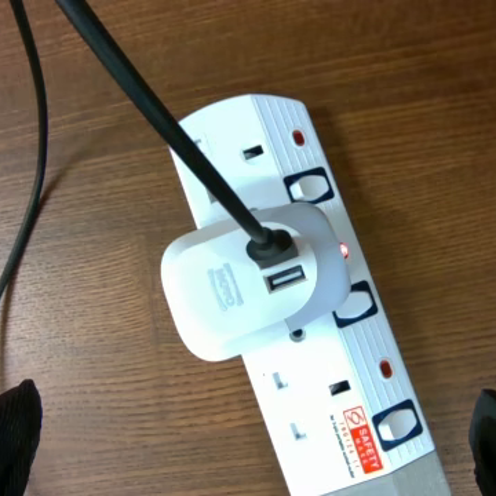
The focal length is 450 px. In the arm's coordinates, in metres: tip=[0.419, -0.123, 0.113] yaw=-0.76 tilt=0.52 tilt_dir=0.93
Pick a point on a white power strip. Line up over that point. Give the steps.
White power strip: pixel (347, 427)
Going straight down, the gripper lands at: (271, 347)
Error right in the image: about 0.032 m
Error up in the image: about -0.033 m
Image right, in the arm's axes = (cos(yaw), sin(yaw)) = (cos(-0.76), sin(-0.76)) = (0.725, -0.689)
Image up, in the arm's axes = (-sin(yaw), cos(yaw)) = (0.689, 0.725)
Move = error right * image right + error up * image up = 0.032 * (0.725, -0.689) + (-0.033) * (0.689, 0.725) = (0.000, -0.046) m
New position = tip + move = (0.419, -0.123) + (0.000, -0.046) = (0.419, -0.169) m
Length of the move = sqrt(0.000^2 + (-0.046)^2) = 0.046 m
Lined up already (within 0.02 m)? 0.046 >= 0.02, so no
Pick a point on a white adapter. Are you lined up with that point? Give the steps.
White adapter: pixel (240, 303)
Going straight down, the gripper lands at: (271, 347)
Error right in the image: about -0.010 m
Error up in the image: about 0.021 m
Image right, in the arm's axes = (cos(yaw), sin(yaw)) = (cos(-0.76), sin(-0.76)) = (0.725, -0.689)
Image up, in the arm's axes = (-sin(yaw), cos(yaw)) = (0.689, 0.725)
Move = error right * image right + error up * image up = -0.010 * (0.725, -0.689) + 0.021 * (0.689, 0.725) = (0.007, 0.022) m
New position = tip + move = (0.419, -0.123) + (0.007, 0.022) = (0.426, -0.101) m
Length of the move = sqrt(0.007^2 + 0.022^2) = 0.023 m
Lined up (within 0.02 m)? 0.023 >= 0.02, so no
